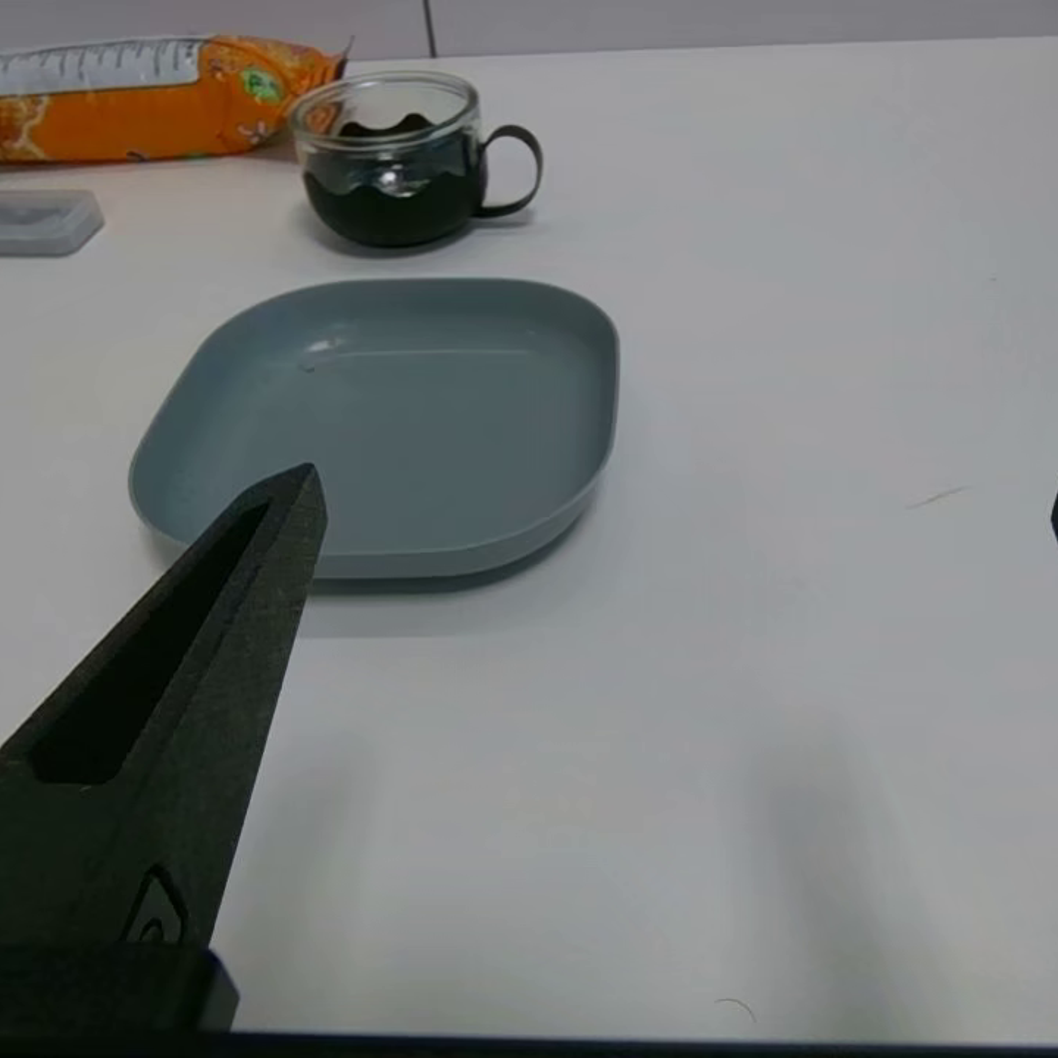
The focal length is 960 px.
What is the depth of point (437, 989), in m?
0.178
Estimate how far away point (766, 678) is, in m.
0.228
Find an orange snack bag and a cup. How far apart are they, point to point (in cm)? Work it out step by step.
Orange snack bag: pixel (156, 97), depth ≈ 44.5 cm
Cup: pixel (403, 178), depth ≈ 36.1 cm
Offset in the image plane ≈ 15.2 cm
Depth offset = 44.5 − 36.1 = 8.4 cm
Distance = √(offset in the image plane² + depth offset²) = √(15.2² + 8.4²) = 17.4 cm
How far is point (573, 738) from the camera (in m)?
0.217
